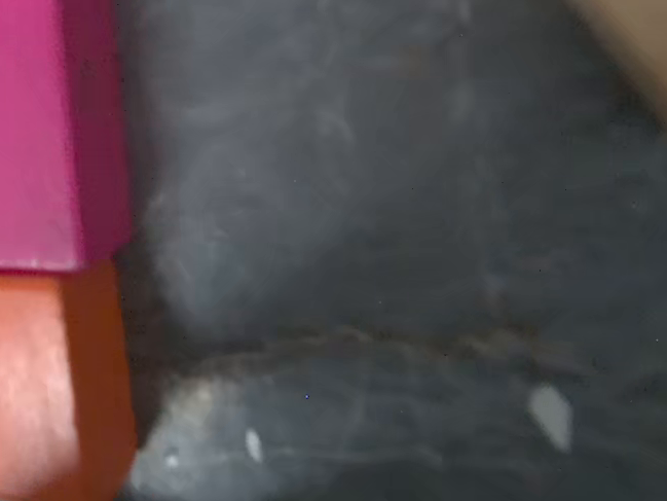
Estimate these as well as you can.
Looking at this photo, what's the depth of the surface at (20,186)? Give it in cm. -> 7.1 cm.
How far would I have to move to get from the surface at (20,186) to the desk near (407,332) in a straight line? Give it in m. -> 0.046 m.
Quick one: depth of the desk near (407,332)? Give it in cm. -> 8.5 cm.
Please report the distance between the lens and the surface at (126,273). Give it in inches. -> 3.5 in.
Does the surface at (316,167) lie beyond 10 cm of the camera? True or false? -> False.
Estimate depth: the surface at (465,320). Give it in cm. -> 8.4 cm.
